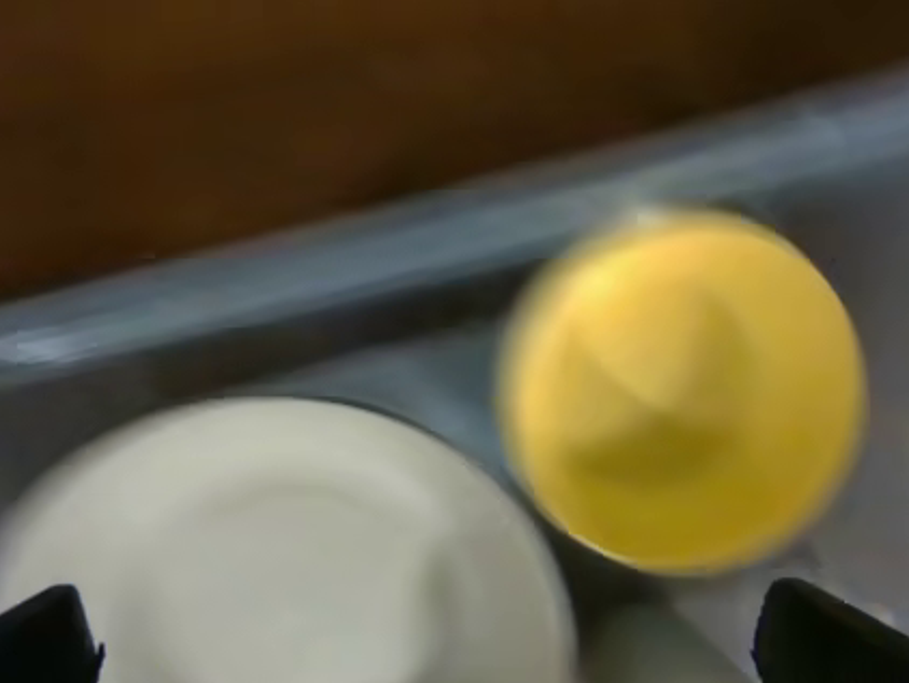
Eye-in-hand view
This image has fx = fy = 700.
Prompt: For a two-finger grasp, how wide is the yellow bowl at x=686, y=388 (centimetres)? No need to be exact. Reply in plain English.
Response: The breadth of the yellow bowl at x=686, y=388 is about 12cm.

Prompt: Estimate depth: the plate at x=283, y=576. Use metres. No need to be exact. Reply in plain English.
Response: In camera coordinates, the plate at x=283, y=576 has a depth of 0.28m.

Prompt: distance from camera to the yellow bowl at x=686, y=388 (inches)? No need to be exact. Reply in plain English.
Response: The yellow bowl at x=686, y=388 sits 11in from the camera.

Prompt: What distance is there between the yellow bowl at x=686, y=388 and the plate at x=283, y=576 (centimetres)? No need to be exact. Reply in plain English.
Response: The yellow bowl at x=686, y=388 and the plate at x=283, y=576 sit about 18cm from each other.

